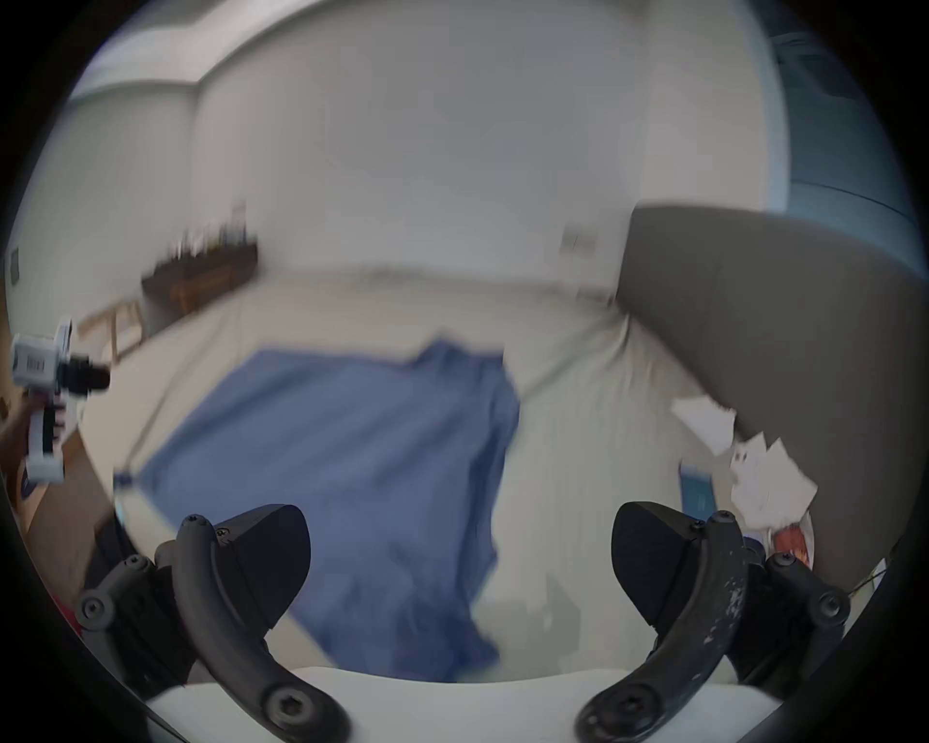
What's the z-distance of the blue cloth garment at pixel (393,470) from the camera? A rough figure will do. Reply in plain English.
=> Roughly 36 cm from the viewpoint.
